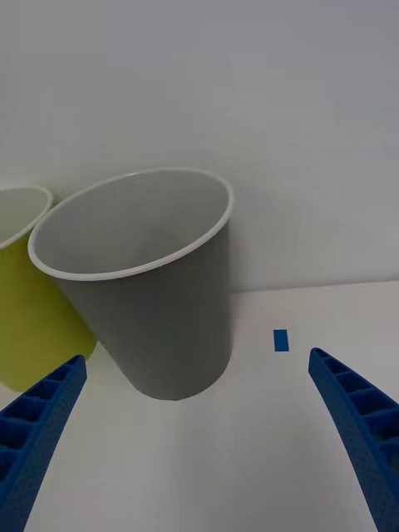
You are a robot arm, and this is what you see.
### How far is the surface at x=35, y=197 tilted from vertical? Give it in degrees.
about 26°

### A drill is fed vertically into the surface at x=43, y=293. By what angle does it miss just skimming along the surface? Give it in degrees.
about 7°

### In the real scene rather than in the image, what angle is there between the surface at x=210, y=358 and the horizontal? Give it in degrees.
about 85°

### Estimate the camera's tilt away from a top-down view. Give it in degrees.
about 53°

